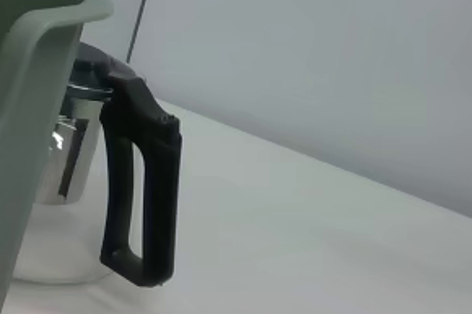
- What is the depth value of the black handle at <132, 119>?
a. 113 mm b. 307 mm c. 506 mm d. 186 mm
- c. 506 mm
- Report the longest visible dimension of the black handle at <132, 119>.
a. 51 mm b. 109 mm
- b. 109 mm
